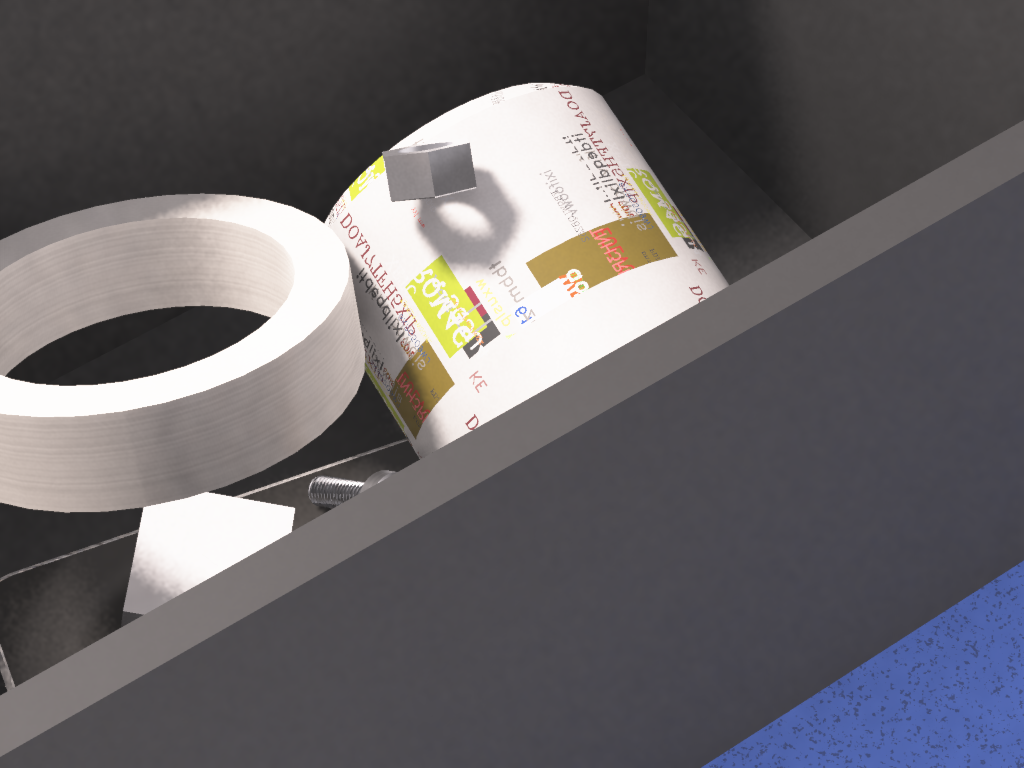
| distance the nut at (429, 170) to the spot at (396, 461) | 11.6 cm |
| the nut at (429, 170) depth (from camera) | 55.3 cm |
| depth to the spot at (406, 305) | 57.8 cm |
